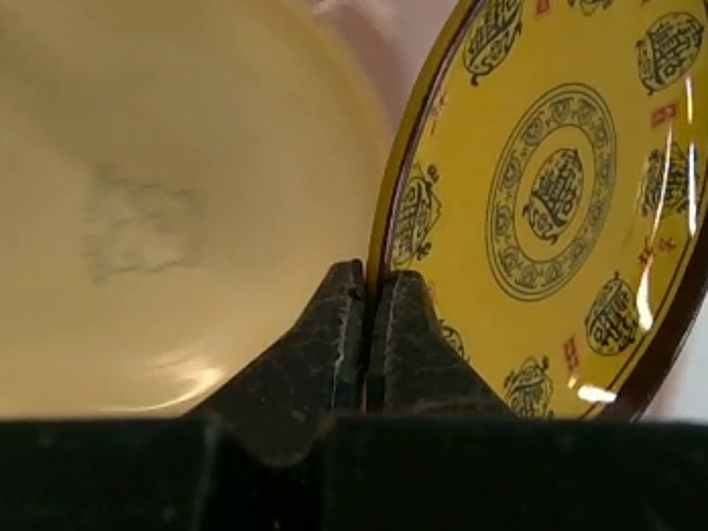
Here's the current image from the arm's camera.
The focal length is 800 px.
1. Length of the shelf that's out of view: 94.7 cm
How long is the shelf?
94.7 cm
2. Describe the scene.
A dark gripper holds the rim of a glossy yellow plate decorated with dark ornamental motifs and small red marks. To its left is a pale, cream-coloured dish with a faint mark near its middle. The surface behind them looks pale pinkish.
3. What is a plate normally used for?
Serving or holding food
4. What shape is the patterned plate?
The patterned plate is round.
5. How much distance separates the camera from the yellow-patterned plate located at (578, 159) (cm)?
19.6 centimetres
